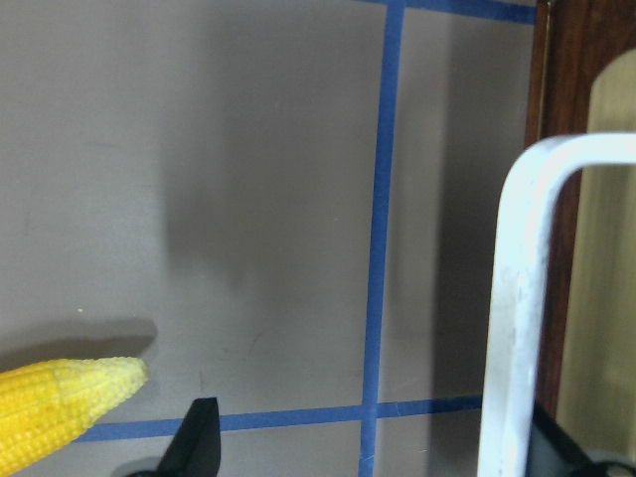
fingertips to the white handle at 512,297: 6.4 cm
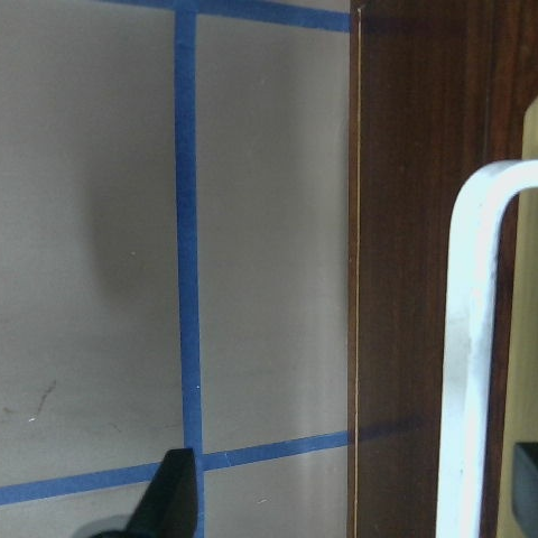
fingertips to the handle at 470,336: 5.3 cm
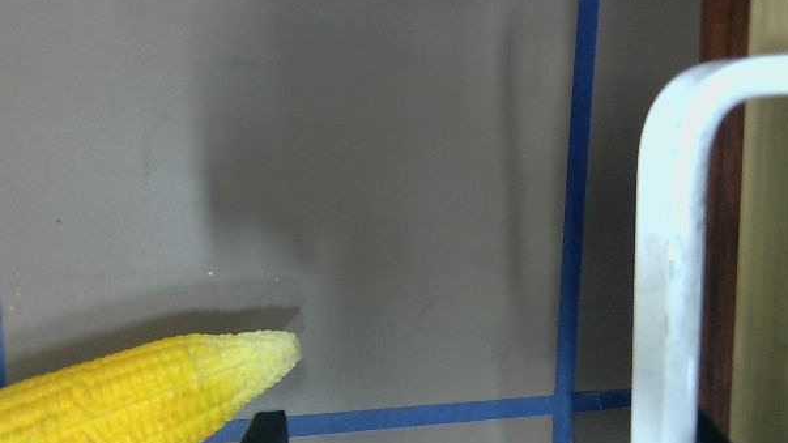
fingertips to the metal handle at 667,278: 6.5 cm
